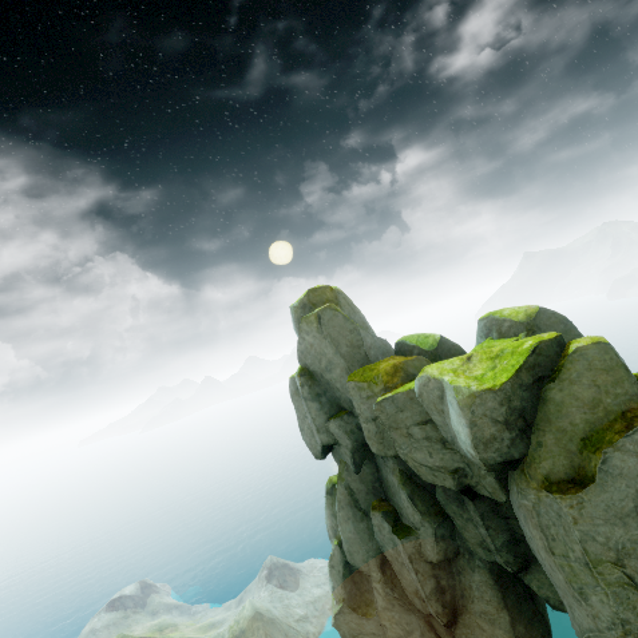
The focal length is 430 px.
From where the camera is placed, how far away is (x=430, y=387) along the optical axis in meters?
10.7

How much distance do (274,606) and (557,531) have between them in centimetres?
5128

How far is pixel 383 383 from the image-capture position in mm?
13256

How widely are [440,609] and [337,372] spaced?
7486 mm

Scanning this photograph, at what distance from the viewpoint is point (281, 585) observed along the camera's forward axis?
56.3 m

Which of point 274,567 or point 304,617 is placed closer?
point 304,617

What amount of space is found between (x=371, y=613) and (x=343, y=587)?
3.83ft

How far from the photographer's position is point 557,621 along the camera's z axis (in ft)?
187

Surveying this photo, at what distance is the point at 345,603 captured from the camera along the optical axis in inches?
654

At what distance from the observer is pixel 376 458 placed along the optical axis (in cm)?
1565

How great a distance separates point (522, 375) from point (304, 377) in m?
8.37

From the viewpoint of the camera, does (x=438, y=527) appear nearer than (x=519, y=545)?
No

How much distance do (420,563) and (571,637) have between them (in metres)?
45.4

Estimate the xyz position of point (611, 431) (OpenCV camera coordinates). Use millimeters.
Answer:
(5419, 2060, 8776)

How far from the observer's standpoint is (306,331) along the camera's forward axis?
16254 millimetres

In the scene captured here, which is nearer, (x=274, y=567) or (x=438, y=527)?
(x=438, y=527)

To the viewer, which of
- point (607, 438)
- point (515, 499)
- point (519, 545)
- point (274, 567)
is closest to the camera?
point (607, 438)

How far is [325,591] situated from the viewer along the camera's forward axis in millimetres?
55382

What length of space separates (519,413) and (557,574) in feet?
9.29

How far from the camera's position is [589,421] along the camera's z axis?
9.09 meters

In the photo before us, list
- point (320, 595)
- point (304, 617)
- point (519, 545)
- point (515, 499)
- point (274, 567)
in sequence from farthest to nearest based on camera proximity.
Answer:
point (274, 567) > point (320, 595) > point (304, 617) > point (519, 545) > point (515, 499)

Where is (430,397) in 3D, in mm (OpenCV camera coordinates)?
(2634, 1881, 10875)

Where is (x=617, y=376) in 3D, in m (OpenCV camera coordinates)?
(5.86, 1.10, 9.22)
